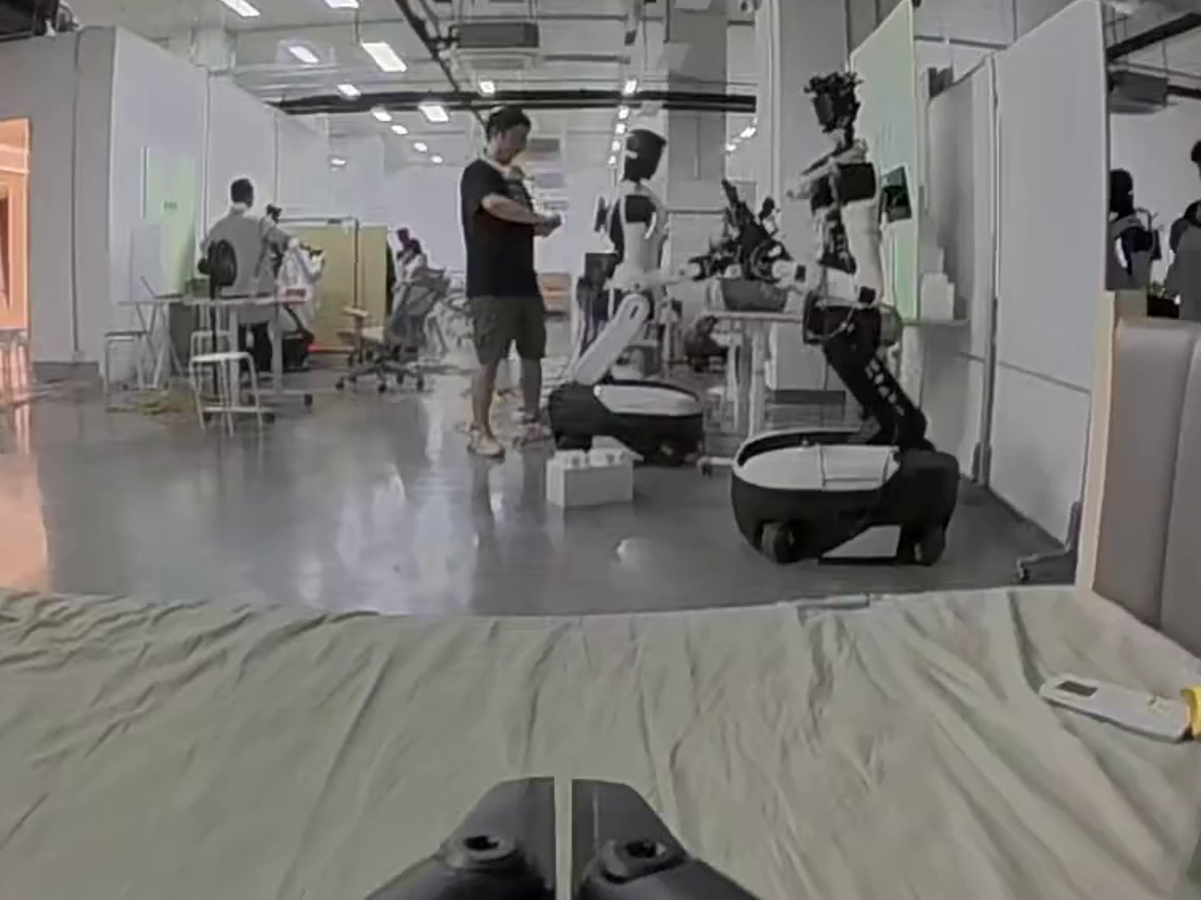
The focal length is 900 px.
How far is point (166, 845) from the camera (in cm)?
55.0
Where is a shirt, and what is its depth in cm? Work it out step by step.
Position in the image: (497, 254)
Opposite edges: (497, 165), (502, 297)
Size in the image = √((502 − 497)² + (297 − 165)²) = 132 px
True size ≈ 63.5 cm
Distance = focal length × true size ÷ size in the image = 900 × 63.5 ÷ 132 = 433.0 cm
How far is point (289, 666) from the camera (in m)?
0.866
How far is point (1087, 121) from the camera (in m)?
2.368
